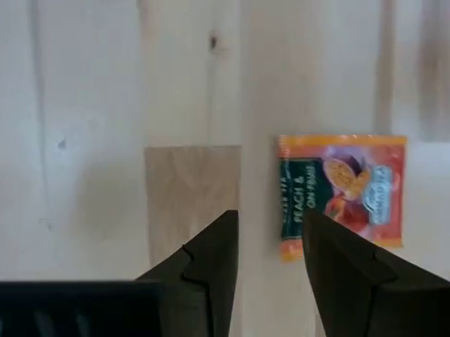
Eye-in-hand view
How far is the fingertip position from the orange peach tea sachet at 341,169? roughly 7.1 cm
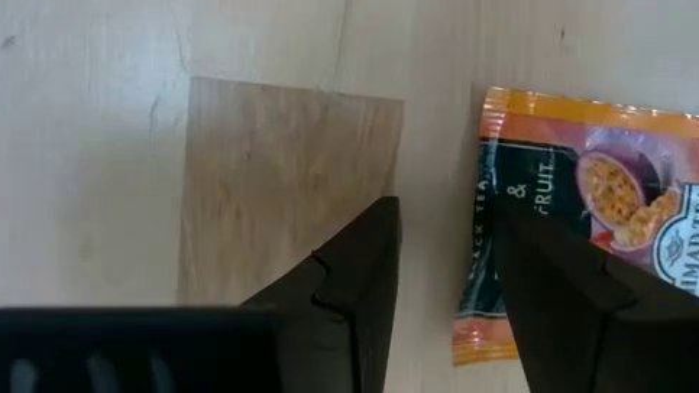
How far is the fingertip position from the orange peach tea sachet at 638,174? roughly 4.7 cm
